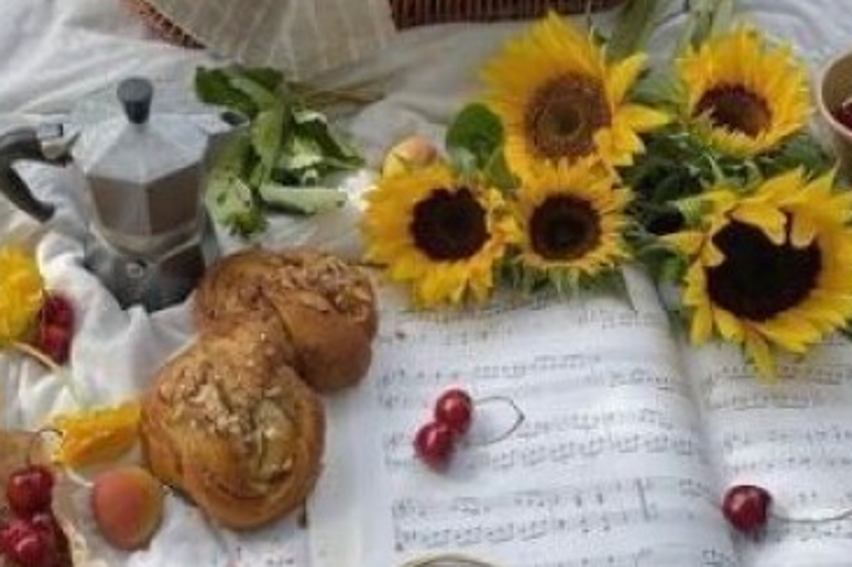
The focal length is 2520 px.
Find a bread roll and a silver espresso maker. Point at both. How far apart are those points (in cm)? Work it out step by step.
Bread roll: pixel (234, 430), depth ~ 126.0 cm
Silver espresso maker: pixel (127, 187), depth ~ 129.1 cm
Gap across the image ~ 13.6 cm
Depth gap = 129.1 - 126.0 = 3.1 cm
Total distance = sqrt(gap across the image**2 + depth gap**2) = sqrt(13.6**2 + 3.1**2) = 13.9 cm
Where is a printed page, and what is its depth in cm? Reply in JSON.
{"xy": [540, 521], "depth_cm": 127.5}
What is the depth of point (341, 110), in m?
1.47
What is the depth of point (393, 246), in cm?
135.8
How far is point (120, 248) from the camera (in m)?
1.36
